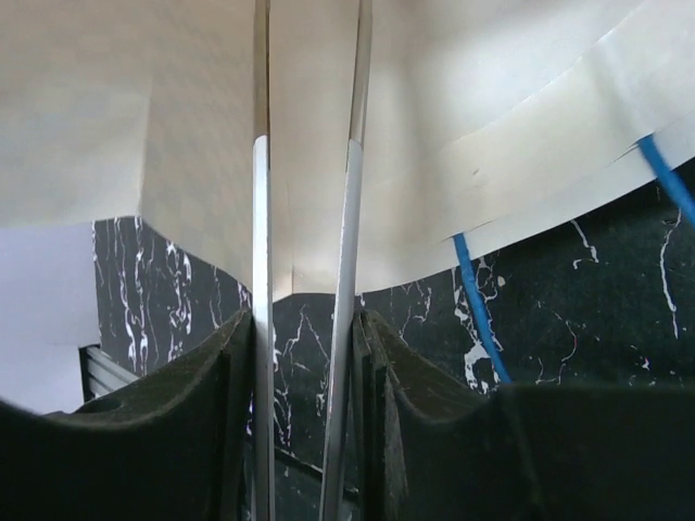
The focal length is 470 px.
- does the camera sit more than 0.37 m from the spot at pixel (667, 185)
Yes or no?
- no
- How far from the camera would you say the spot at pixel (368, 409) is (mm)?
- 103 mm
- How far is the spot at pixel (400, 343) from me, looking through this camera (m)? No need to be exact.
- 0.11 m
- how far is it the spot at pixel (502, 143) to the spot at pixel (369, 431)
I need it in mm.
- 161 mm
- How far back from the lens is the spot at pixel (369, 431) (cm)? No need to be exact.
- 10 cm
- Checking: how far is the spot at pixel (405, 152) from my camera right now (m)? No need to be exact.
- 0.24 m
